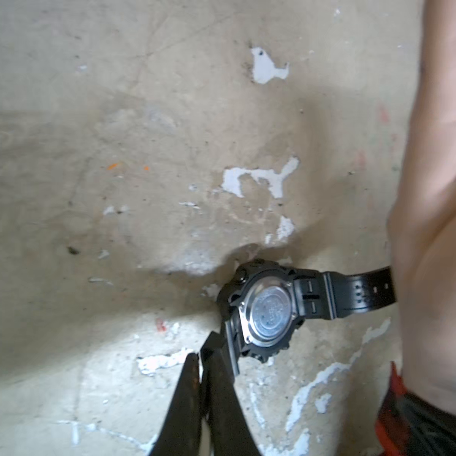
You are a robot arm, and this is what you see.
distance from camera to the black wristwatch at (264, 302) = 5 inches.
